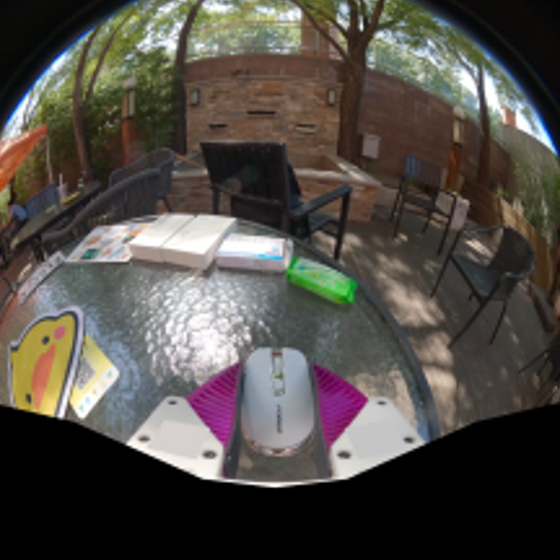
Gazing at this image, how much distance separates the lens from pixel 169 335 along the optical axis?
0.724 feet

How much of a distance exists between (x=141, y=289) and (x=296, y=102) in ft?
12.84

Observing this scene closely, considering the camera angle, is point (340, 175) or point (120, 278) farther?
point (340, 175)

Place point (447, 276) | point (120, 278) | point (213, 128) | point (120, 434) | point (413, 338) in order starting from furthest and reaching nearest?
point (213, 128)
point (447, 276)
point (413, 338)
point (120, 278)
point (120, 434)

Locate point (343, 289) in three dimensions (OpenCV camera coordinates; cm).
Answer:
(7.9, 1.1, 27.3)

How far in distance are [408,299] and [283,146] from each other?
1.27 m

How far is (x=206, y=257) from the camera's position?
1.007 feet

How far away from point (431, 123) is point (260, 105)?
136.79 inches

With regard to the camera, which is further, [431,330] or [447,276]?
[447,276]

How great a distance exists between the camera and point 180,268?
311mm

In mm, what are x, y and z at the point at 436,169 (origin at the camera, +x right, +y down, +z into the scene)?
(1743, -1220, 1814)

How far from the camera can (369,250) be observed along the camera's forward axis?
182.8cm

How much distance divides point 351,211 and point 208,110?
9.669ft

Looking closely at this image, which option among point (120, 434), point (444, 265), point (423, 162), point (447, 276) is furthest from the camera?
point (423, 162)

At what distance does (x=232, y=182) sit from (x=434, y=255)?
2.02 m

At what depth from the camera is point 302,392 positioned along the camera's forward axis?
13.1 cm

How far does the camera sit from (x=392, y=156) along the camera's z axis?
353.7 centimetres

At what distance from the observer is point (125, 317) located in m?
0.23

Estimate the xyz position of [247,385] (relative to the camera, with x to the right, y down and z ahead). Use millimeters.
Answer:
(-21, 67, 134)

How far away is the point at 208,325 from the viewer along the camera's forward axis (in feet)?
0.78

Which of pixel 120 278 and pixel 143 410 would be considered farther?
pixel 120 278

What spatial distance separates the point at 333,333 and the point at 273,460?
0.15 meters

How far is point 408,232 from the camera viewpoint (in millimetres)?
2232
